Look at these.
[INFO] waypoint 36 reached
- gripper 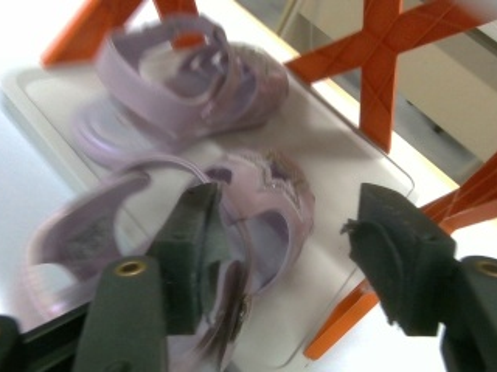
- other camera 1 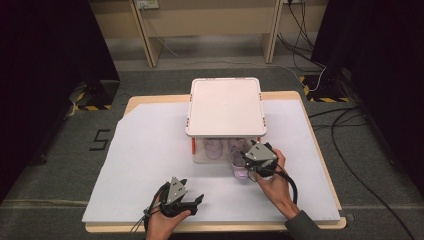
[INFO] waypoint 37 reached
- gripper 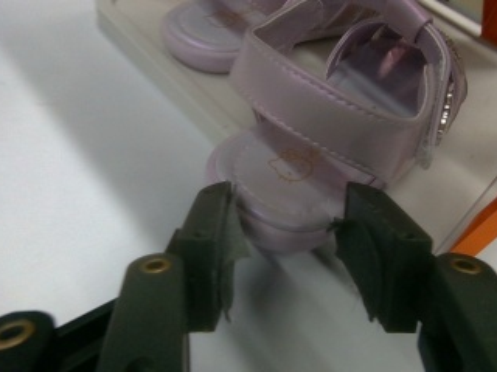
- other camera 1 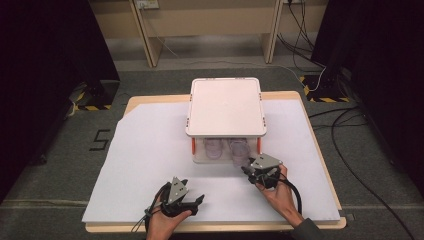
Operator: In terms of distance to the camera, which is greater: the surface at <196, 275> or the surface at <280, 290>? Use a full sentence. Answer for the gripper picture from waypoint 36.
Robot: Comparing how far the surface at <196, 275> and the surface at <280, 290> are from the camera, the farther is the surface at <280, 290>.
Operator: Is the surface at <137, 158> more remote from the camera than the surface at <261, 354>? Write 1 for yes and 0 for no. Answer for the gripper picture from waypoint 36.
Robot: 1
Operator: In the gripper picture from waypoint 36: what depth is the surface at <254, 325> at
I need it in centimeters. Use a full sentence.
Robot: The surface at <254, 325> is at a depth of 16.8 cm.
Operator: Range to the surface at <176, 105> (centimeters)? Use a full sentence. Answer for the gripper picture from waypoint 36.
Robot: The distance from the camera to the surface at <176, 105> is 17.0 cm.
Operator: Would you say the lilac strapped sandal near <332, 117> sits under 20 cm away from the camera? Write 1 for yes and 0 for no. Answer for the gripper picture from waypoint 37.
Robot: 1
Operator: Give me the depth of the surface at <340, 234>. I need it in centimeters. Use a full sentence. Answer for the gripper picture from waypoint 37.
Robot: The distance from the camera to the surface at <340, 234> is 9.9 cm.
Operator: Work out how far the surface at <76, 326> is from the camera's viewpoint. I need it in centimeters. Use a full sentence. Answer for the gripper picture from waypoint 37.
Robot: The surface at <76, 326> is at a depth of 6.1 cm.
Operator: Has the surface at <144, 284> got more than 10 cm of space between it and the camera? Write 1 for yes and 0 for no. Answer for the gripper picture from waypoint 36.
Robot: 0
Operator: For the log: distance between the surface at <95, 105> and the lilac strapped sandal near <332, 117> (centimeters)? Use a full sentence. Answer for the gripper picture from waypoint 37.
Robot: The lilac strapped sandal near <332, 117> lies at a distance from the surface at <95, 105> of about 11.6 cm.
